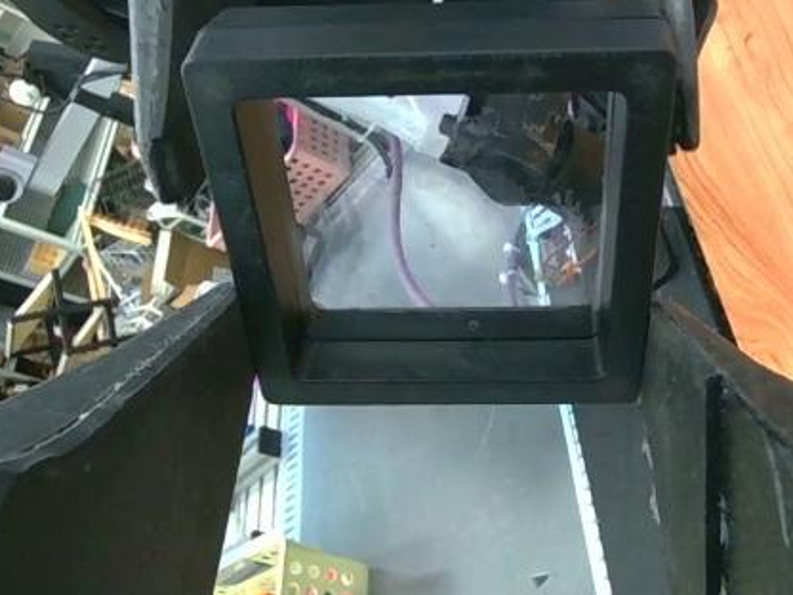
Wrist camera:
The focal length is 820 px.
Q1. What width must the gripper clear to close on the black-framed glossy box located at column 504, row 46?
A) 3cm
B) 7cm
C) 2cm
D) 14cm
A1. B

